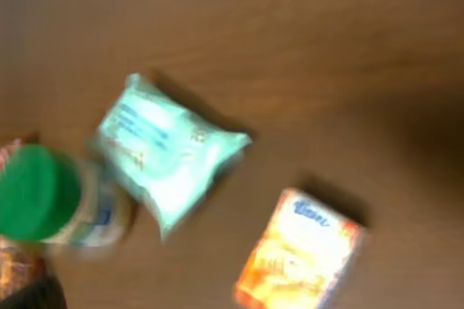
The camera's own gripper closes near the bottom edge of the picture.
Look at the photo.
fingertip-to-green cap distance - 231 mm
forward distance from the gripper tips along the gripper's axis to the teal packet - 203 mm
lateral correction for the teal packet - Left
